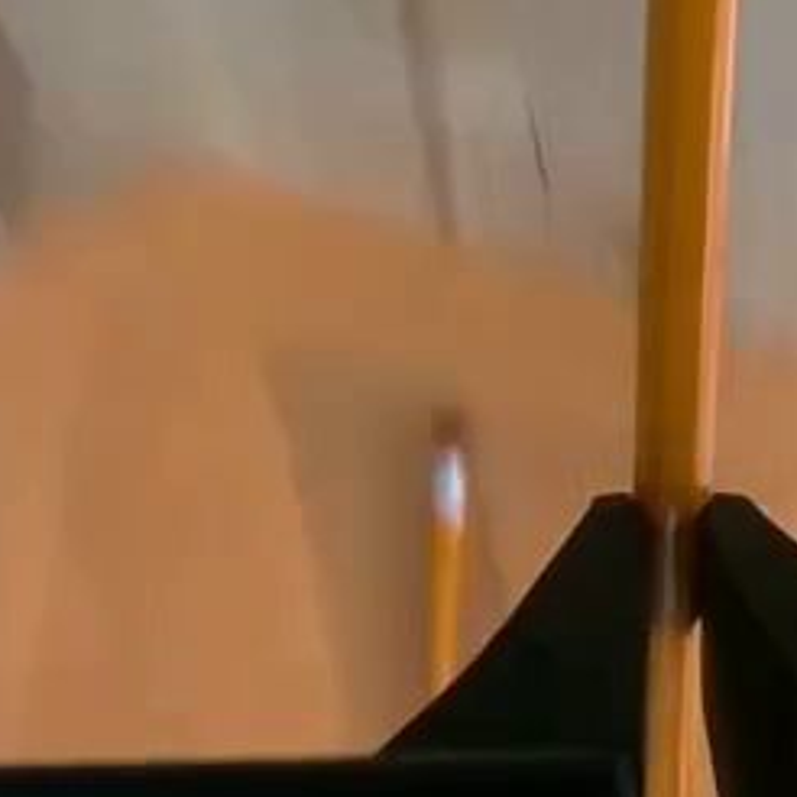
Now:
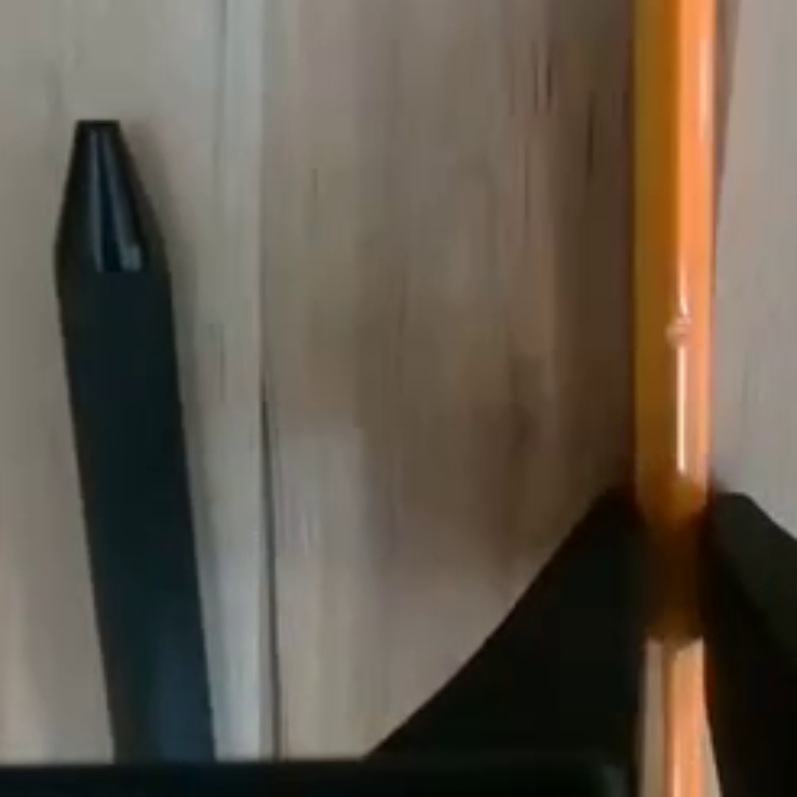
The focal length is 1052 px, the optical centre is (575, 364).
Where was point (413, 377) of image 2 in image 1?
out of view
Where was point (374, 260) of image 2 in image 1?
out of view
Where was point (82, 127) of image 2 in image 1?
out of view
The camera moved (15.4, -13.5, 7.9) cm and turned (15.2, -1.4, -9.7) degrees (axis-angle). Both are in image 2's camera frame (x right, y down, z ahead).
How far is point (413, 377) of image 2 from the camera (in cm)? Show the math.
In image 1: out of view, so can't triangulate
Depth by eye ≈ 9.4 cm
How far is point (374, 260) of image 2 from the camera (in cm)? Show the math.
In image 1: out of view, so can't triangulate
Depth by eye ≈ 9.2 cm
